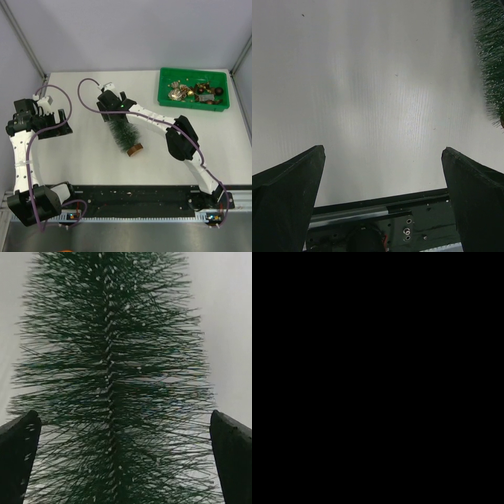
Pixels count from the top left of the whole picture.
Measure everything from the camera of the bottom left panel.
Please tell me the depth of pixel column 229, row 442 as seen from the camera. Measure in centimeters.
12.0cm.

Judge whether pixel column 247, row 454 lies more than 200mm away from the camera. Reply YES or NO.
NO.

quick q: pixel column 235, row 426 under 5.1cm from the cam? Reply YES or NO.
NO.

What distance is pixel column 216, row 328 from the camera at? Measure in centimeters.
23.0cm.

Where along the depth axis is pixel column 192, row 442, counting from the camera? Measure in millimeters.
228mm.

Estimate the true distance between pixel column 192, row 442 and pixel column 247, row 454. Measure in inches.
5.0in.

